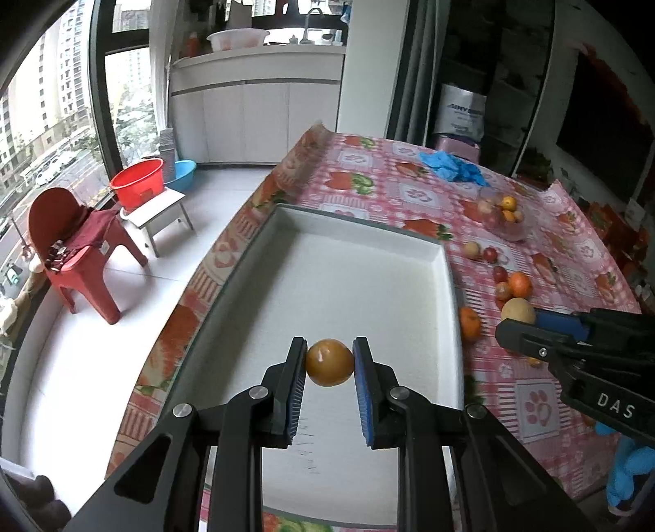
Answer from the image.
<question>If I'm looking through this camera, how far away is pixel (380,85)? A rough figure will do.</question>
<answer>0.99 meters</answer>
<question>Does pixel (248,228) or pixel (474,328) sit farther from the camera?</question>
<answer>Pixel (248,228)</answer>
<question>At what distance from the camera does pixel (461,175) appear? A rough figure will do.</question>
<answer>0.51 meters</answer>
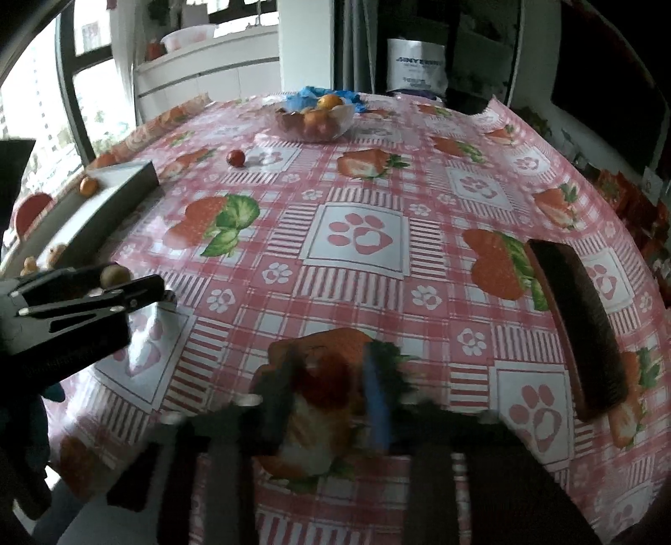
<question>If I'm looking through this camera, how far away is pixel (346,342)? A rough figure will do.</question>
<answer>0.14 meters</answer>
<question>Does pixel (485,372) or pixel (390,286) sit farther from the camera?</question>
<answer>Pixel (390,286)</answer>
<question>At what distance from the camera does pixel (278,292) appear? A rough figure will do.</question>
<answer>0.16 meters</answer>
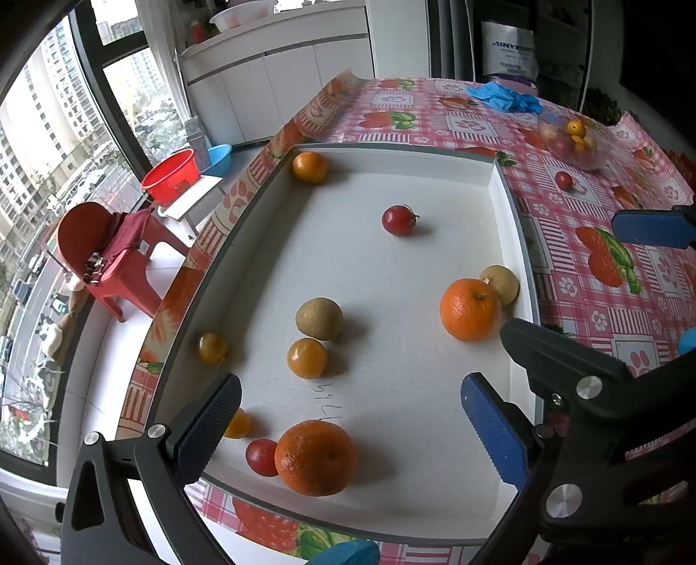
<question>If I'm looking through this camera, how far away is pixel (365,504)? A rough figure will do.</question>
<answer>0.11 meters</answer>
<question>Does pixel (289,300) or pixel (406,471) sit farther from the camera?</question>
<answer>Pixel (289,300)</answer>
<question>At what distance from the camera does pixel (481,493) appear? A rough figure will do.</question>
<answer>0.11 meters</answer>
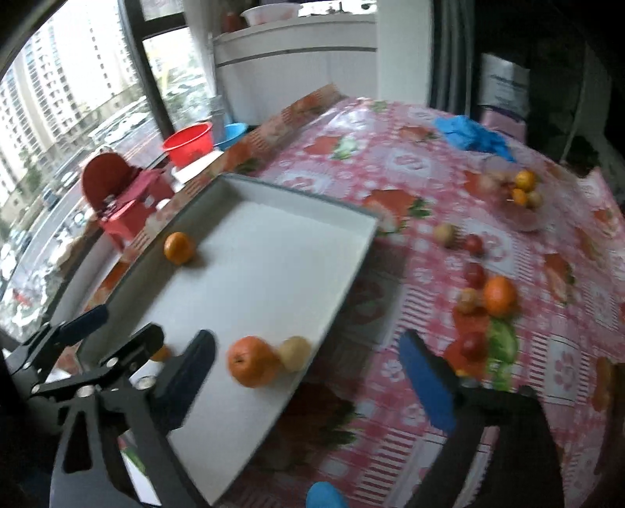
<question>If I'm looking through this camera, how far away is pixel (291,427)? A rough figure will do.</question>
<answer>0.15 meters</answer>
<question>Does pixel (238,272) or pixel (99,262) sit farther from the camera?</question>
<answer>Pixel (99,262)</answer>
<question>At what distance from the camera does pixel (330,254) appear? A rough figure will do.</question>
<answer>0.23 meters</answer>
